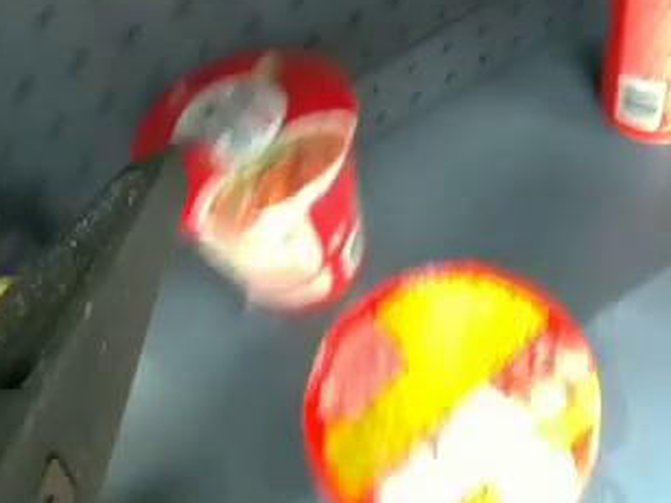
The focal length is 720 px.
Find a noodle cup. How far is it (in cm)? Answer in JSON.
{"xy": [256, 117], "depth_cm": 31.0}
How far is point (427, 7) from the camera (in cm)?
38.1
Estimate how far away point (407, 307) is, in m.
0.25
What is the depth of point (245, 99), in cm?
31.6
